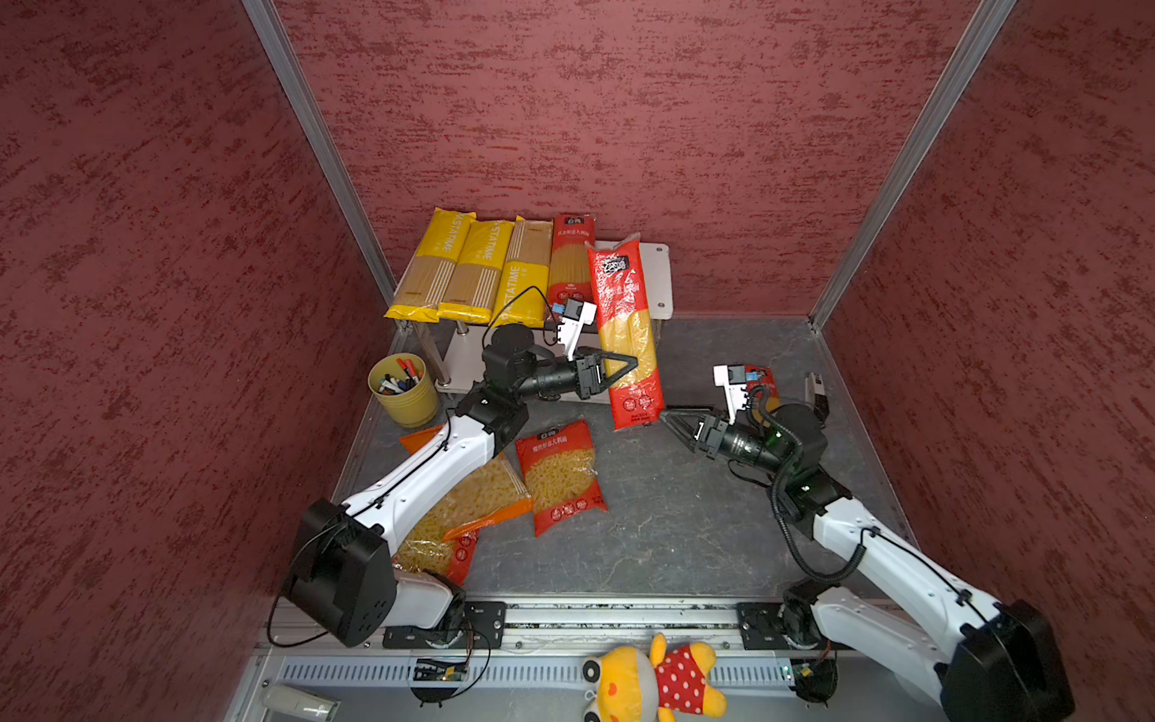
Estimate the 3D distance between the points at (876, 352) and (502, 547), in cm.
95.2
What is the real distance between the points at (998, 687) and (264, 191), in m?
1.151
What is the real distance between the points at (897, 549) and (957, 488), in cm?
44.3
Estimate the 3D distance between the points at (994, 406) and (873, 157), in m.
0.541
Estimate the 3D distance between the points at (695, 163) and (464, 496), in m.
0.831
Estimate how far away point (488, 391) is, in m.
0.627
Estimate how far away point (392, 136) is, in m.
0.884
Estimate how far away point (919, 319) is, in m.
0.895
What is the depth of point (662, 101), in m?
0.821
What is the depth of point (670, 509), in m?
0.892
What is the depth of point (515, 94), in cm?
81.1
